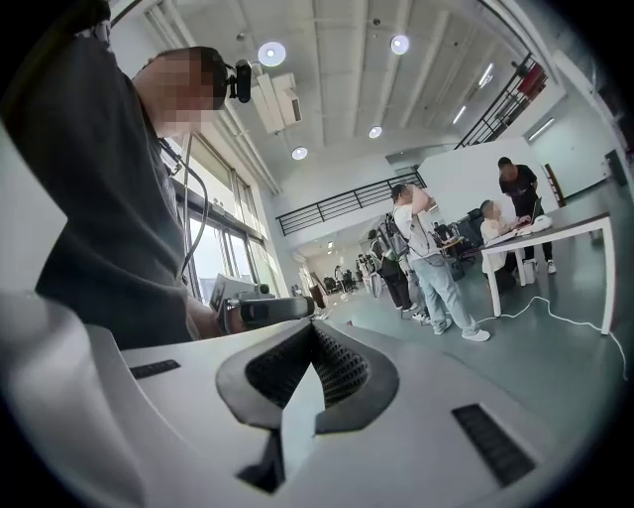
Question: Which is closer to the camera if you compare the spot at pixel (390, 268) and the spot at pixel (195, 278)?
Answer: The spot at pixel (195, 278)

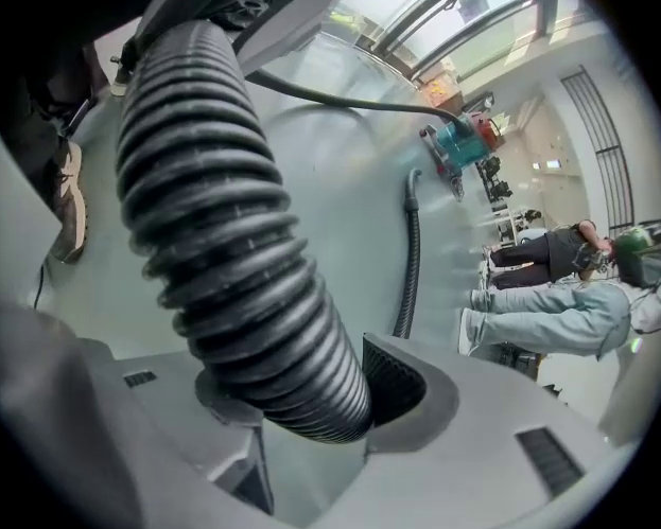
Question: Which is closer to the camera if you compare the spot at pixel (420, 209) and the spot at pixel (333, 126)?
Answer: The spot at pixel (333, 126)

